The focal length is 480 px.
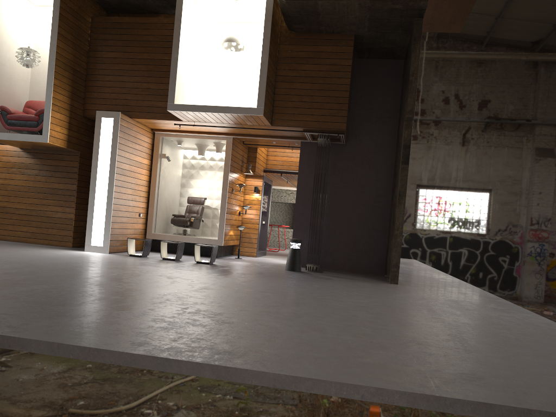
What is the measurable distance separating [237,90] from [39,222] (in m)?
5.58

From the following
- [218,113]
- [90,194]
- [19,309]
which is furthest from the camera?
[90,194]

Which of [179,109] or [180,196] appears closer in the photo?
[179,109]

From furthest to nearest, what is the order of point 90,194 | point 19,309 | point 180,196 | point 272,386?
point 180,196, point 90,194, point 19,309, point 272,386

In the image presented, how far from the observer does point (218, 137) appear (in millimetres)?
11863

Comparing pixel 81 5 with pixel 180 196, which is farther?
pixel 180 196

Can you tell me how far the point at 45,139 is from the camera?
9.96m

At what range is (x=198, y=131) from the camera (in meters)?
11.8

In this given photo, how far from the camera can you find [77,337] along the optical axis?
11.1 ft

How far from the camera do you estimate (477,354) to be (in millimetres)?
3976

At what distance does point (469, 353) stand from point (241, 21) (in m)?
9.72

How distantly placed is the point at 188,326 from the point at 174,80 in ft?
22.9

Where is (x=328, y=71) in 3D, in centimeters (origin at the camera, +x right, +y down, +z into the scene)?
(107, -341, 1016)

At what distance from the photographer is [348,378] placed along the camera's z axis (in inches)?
118

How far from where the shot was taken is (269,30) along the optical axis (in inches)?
371

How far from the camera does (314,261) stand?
1062 centimetres

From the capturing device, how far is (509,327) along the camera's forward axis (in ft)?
18.1

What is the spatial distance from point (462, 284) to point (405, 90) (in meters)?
4.44

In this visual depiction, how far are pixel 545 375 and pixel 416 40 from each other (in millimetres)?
7334

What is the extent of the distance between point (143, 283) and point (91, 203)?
4.87m

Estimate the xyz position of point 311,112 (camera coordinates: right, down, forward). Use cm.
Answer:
(72, -256, 1021)

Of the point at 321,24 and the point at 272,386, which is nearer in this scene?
the point at 272,386

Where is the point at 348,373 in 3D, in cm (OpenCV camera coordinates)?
(45, 91, 311)
